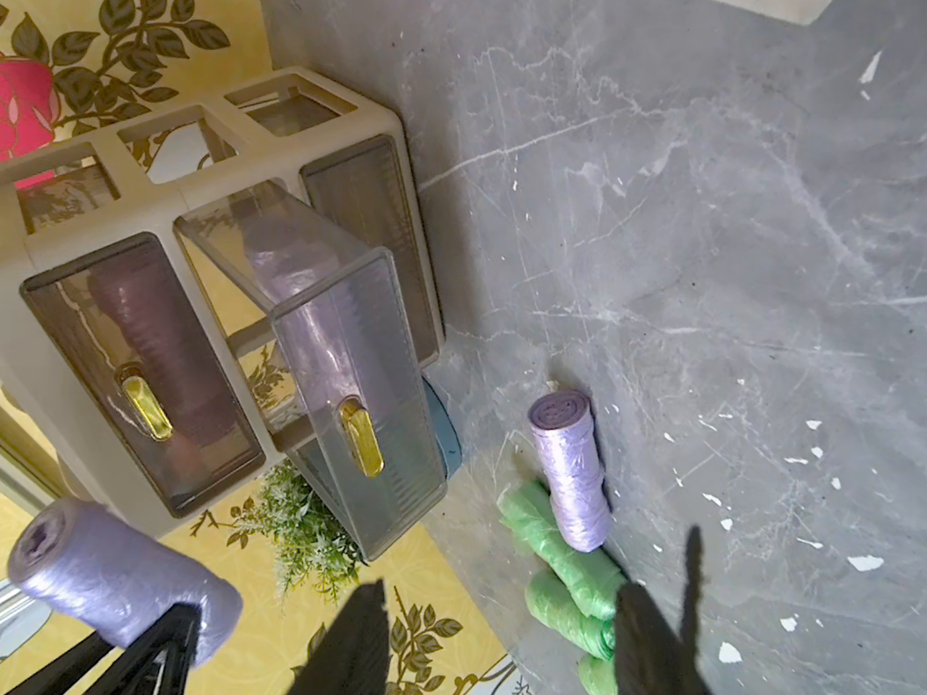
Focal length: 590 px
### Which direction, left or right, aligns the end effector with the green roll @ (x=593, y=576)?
right

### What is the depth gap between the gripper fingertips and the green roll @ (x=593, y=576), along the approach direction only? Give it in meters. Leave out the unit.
0.224

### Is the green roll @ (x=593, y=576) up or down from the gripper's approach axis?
down

